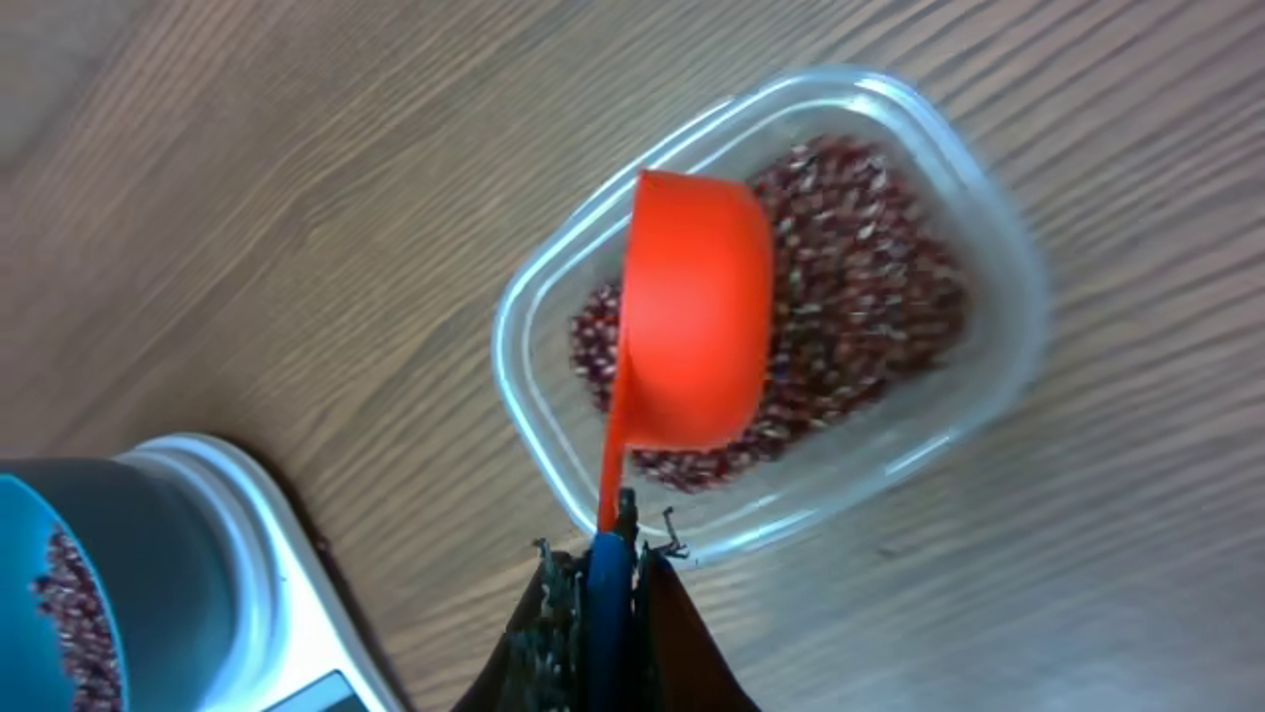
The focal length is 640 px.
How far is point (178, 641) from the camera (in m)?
0.273
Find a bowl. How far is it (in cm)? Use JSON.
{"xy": [844, 463], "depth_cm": 19.2}
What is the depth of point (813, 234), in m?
0.220
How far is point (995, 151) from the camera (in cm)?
23.1
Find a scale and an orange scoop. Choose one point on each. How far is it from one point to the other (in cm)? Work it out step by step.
Scale: at (301, 669), depth ≈ 32.9 cm
Orange scoop: at (696, 309), depth ≈ 11.9 cm
Gap across the image ≈ 25.0 cm
Depth gap = 32.9 − 11.9 = 21.0 cm
Straight-line distance = √(gap across the image² + depth gap²) = √(25.0² + 21.0²) = 32.6 cm
